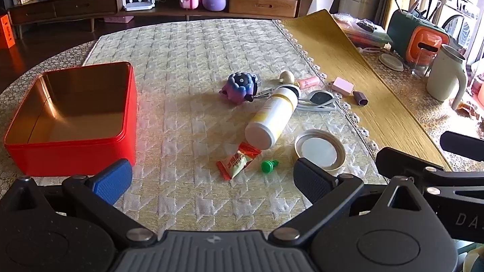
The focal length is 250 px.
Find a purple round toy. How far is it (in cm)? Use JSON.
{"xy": [239, 88], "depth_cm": 39.0}
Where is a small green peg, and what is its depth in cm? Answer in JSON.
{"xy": [269, 165], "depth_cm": 30.2}
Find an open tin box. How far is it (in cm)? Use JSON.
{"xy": [72, 119], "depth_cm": 38.3}
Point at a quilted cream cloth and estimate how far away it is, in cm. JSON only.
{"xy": [189, 58], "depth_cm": 53.6}
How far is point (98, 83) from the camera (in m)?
0.411
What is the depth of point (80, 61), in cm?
53.3
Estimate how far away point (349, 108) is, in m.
0.419
